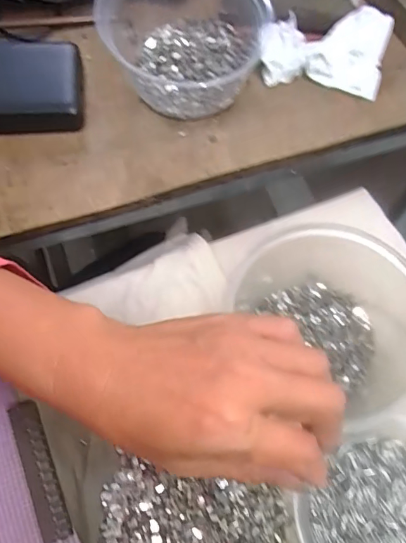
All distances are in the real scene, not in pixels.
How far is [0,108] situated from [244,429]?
1.118ft

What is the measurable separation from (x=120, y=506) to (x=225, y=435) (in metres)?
0.173

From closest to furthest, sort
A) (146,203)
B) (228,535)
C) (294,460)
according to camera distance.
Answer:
(294,460), (228,535), (146,203)

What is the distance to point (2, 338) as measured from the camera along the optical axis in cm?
20.3

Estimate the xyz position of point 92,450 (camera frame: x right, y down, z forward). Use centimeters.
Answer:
(-8.0, 13.0, 30.8)

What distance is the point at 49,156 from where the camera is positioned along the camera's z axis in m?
0.399

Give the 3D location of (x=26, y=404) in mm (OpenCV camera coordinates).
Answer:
(-130, 98, 320)

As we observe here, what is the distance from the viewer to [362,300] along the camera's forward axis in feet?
1.239

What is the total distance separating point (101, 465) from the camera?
0.304m

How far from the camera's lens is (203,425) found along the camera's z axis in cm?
16.5

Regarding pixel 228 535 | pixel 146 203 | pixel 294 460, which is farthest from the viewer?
pixel 146 203

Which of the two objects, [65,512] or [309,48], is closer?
[65,512]

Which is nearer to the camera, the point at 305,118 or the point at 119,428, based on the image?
the point at 119,428

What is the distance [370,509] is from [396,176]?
0.458m

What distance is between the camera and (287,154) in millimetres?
400

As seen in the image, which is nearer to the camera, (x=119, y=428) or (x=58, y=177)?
(x=119, y=428)

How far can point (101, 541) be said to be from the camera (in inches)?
11.05

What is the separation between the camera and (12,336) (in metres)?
0.203

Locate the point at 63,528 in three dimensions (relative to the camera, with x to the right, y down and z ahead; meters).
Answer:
(-0.094, 0.173, 0.279)

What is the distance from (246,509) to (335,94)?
35.7cm

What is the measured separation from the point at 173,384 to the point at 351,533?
187mm

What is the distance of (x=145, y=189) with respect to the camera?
0.382m

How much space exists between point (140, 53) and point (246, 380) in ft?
1.193
